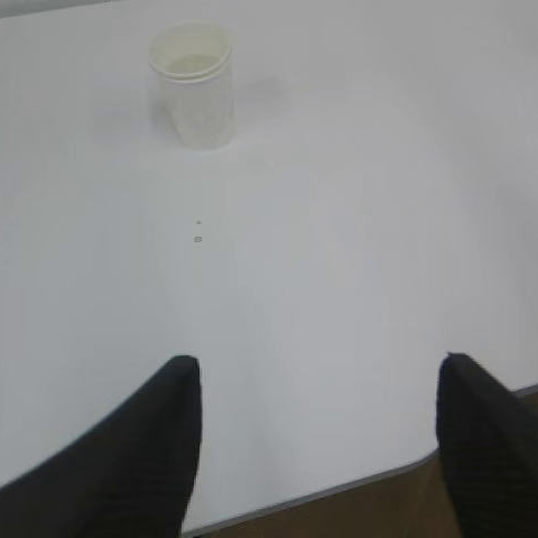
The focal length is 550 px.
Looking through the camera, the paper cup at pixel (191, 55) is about 491mm away.
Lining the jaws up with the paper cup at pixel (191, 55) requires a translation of 110mm left and 61mm up.
